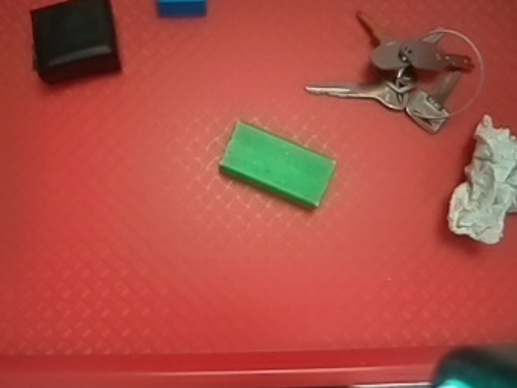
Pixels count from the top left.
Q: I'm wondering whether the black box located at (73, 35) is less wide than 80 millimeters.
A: yes
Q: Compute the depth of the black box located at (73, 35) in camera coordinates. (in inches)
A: Close to 10.9 inches.
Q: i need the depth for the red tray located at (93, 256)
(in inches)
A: The red tray located at (93, 256) sits about 11.4 inches away.
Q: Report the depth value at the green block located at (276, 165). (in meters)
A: 0.283 meters.
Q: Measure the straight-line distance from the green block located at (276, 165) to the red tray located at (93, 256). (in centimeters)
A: Around 11.8 centimeters, point to point.
